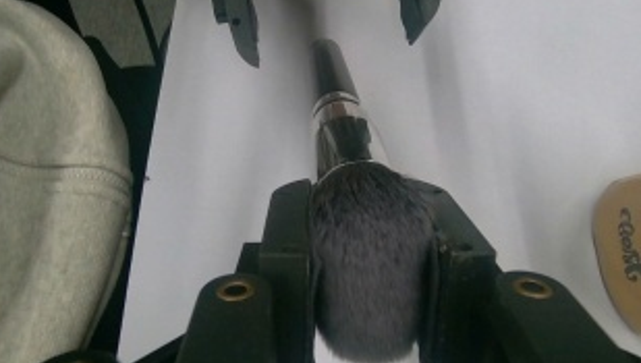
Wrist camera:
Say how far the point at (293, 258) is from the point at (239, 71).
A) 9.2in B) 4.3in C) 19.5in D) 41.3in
A
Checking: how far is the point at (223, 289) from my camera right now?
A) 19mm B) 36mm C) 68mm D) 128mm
C
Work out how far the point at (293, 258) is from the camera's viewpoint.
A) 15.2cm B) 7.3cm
B
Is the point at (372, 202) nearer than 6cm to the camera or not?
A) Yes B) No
B
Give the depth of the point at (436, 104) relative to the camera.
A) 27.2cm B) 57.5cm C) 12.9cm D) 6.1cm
A
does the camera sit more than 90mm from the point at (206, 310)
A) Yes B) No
B
